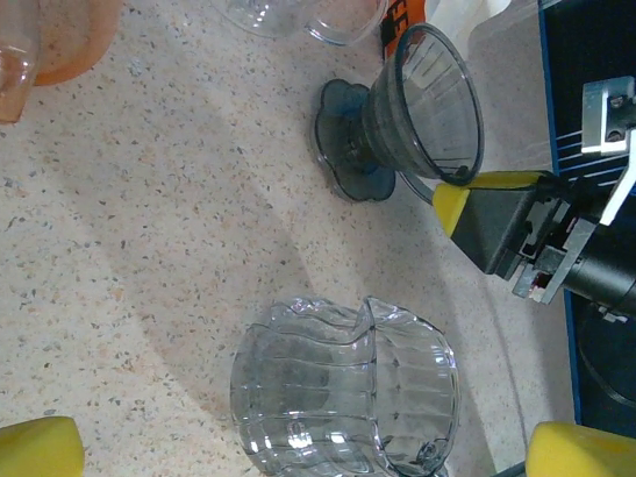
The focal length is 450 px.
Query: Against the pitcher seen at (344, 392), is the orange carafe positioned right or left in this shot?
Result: Left.
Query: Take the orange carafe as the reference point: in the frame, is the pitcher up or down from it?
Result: Down.
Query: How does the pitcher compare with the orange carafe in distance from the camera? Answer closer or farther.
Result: Farther.
